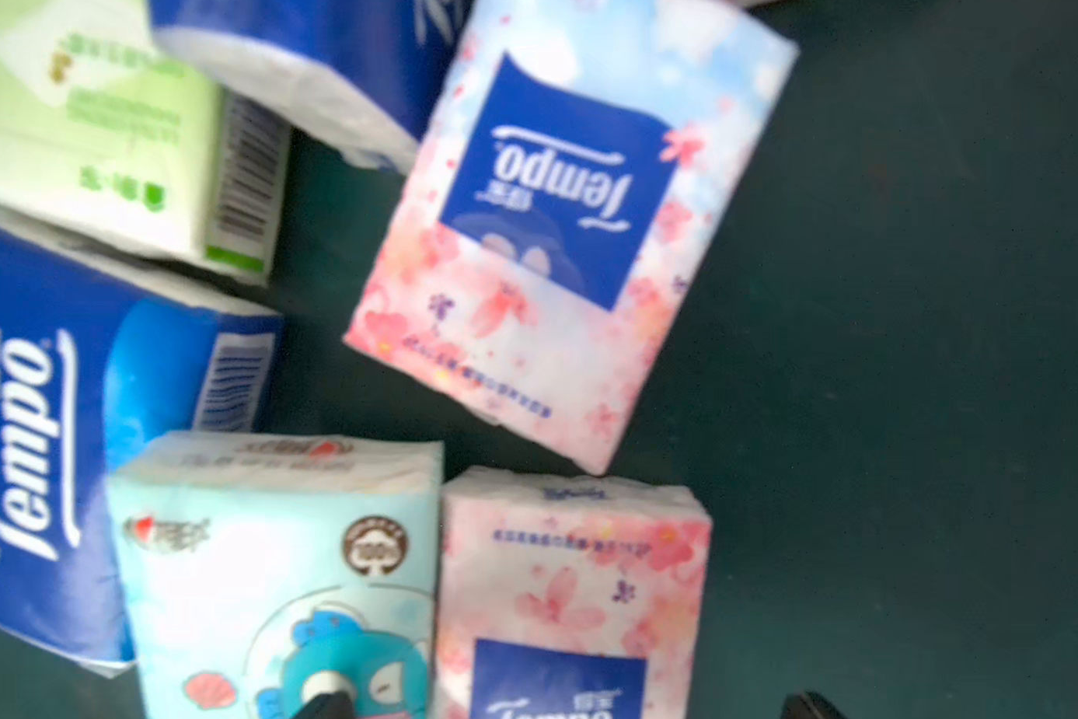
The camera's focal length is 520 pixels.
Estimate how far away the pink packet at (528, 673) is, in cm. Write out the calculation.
Physical span ≈ 5.0 cm
Opposite edges: (434, 662), (689, 694)
Apparent span = sqrt((689 - 434)^2 + (694 - 662)^2) = 257 px
Depth = focal length * physical span / apparent span = 520 * 5.0 / 257 = 10.1 cm
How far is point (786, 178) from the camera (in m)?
0.118
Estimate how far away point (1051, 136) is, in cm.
11.3
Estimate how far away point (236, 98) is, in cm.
9.9
